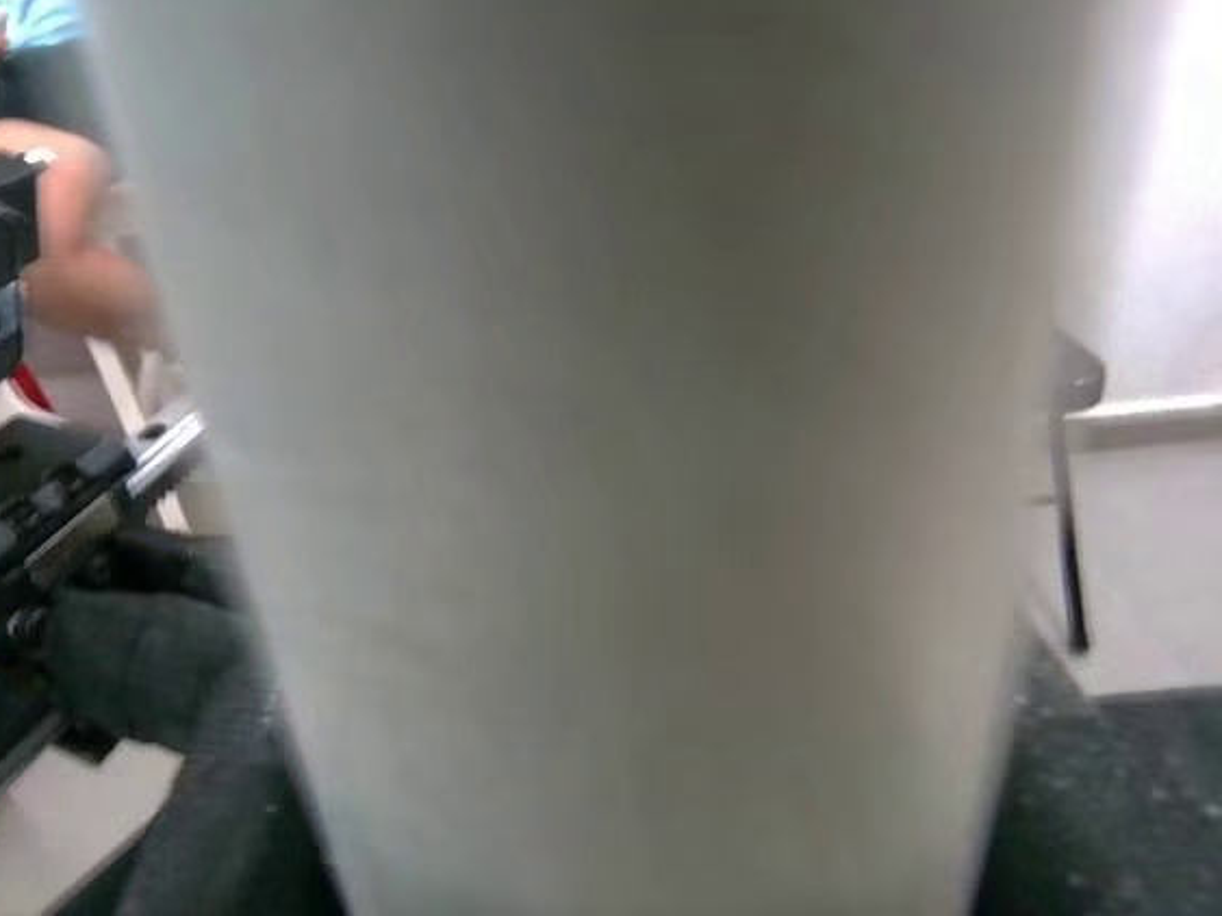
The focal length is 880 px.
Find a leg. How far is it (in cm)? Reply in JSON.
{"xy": [593, 398], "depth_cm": 5.1}
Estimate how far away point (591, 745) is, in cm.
6.0
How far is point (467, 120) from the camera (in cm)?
4.5
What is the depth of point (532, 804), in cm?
6.3
